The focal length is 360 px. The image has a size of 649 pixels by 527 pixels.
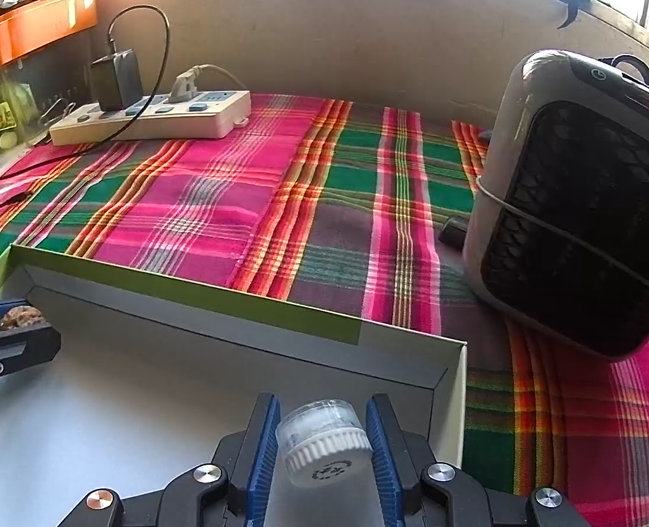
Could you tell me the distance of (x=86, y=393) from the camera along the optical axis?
130 mm

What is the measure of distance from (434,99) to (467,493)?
1.526 feet

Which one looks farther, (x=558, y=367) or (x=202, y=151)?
(x=202, y=151)

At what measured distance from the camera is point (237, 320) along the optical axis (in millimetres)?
139

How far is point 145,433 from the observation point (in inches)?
4.74

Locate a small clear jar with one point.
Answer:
(325,443)

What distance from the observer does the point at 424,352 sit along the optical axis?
123mm

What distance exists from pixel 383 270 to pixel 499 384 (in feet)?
0.277

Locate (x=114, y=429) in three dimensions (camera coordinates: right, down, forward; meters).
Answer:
(-0.088, 0.066, 0.120)

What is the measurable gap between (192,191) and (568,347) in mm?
256

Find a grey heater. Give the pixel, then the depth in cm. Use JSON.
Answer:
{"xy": [598, 208], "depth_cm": 11.1}

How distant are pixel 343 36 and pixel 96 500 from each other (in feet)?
1.628

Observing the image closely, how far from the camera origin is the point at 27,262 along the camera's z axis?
16.0 cm

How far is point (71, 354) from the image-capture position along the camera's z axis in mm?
143

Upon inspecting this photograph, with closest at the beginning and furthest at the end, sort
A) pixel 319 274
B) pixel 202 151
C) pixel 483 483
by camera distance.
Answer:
1. pixel 483 483
2. pixel 319 274
3. pixel 202 151

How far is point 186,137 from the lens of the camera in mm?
315

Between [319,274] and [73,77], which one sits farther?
[73,77]

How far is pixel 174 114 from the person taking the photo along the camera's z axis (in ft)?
1.004

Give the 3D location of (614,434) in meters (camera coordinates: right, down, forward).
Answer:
(0.147, 0.078, 0.122)
